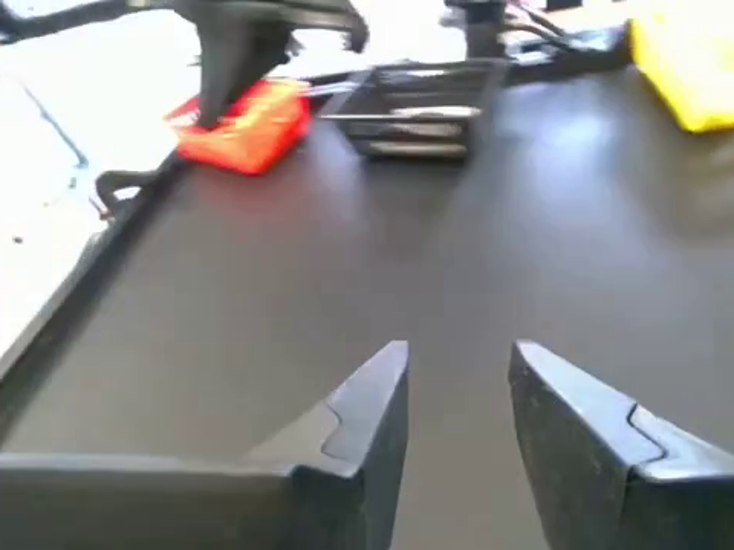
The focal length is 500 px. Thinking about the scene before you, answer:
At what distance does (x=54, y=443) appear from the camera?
0.366 meters

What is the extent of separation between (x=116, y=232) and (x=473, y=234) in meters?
0.365

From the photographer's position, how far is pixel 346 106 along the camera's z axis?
0.510m

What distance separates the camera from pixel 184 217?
536 millimetres

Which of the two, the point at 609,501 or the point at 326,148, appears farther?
the point at 326,148

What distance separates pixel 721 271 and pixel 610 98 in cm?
24.4

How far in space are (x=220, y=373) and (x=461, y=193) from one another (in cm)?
25.0

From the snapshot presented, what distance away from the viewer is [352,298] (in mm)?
386

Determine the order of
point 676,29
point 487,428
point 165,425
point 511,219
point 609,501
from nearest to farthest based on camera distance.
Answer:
point 609,501 → point 487,428 → point 165,425 → point 511,219 → point 676,29

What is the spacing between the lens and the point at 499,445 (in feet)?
0.899

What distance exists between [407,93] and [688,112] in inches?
10.89

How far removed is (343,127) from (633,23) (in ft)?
0.989

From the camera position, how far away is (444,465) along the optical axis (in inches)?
10.84

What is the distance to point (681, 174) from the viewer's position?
381mm

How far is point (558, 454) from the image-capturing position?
0.074 metres

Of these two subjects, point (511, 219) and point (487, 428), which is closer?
point (487, 428)

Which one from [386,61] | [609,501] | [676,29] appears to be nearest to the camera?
[609,501]

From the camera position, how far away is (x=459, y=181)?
45.3 centimetres

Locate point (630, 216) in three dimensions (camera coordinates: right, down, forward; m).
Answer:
(0.202, -0.045, 0.365)

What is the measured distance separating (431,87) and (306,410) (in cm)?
37.1

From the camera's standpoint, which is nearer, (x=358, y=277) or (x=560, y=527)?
(x=560, y=527)

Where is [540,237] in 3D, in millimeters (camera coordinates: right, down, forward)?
(135, -29, 376)

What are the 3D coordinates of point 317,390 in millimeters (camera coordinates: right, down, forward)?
(-33, 78, 335)
